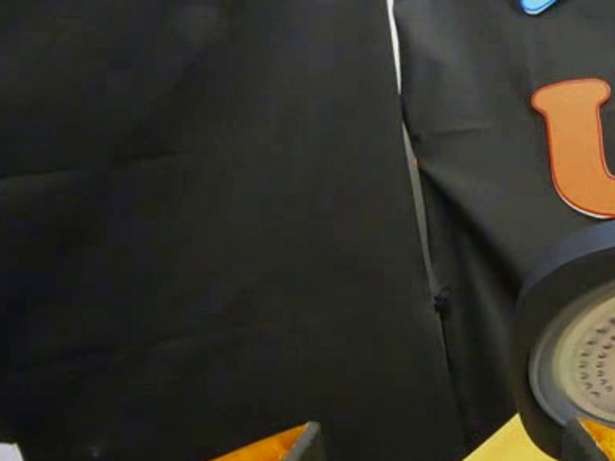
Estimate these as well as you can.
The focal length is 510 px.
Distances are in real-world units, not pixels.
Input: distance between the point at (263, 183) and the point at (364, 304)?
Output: 0.332 metres
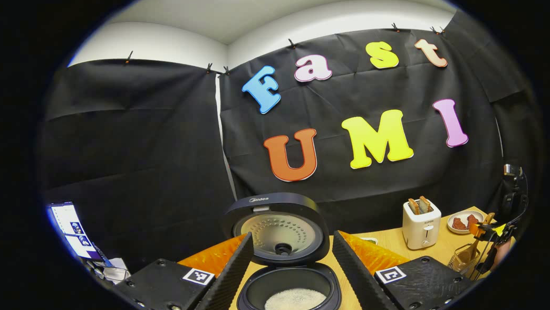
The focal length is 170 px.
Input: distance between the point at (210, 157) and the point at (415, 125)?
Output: 1.154 metres
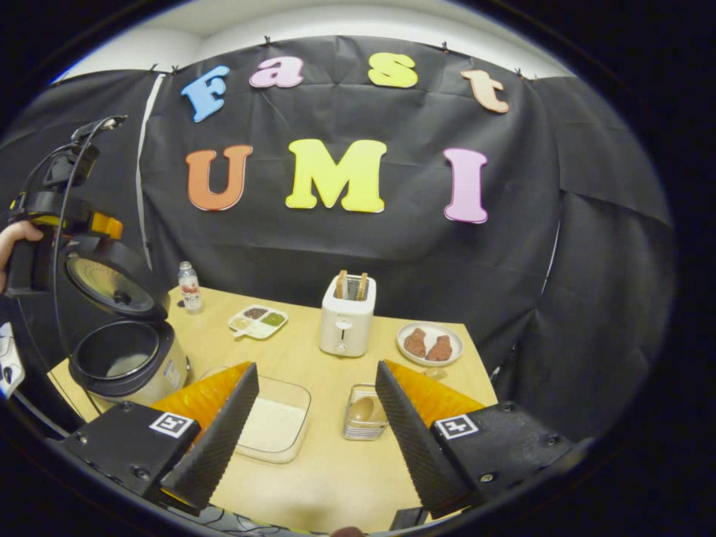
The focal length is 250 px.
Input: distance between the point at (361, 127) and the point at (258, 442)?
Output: 1.072 metres
